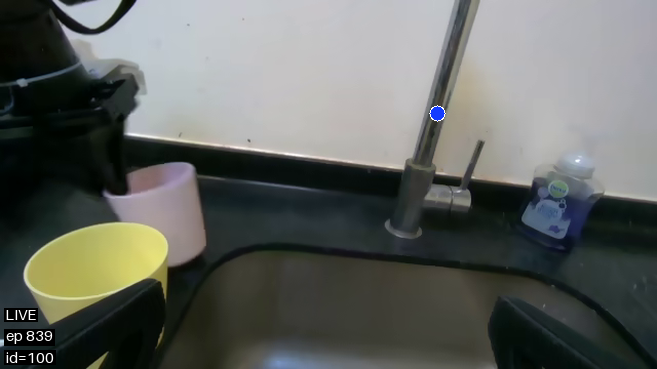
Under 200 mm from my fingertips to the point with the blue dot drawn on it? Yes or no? No
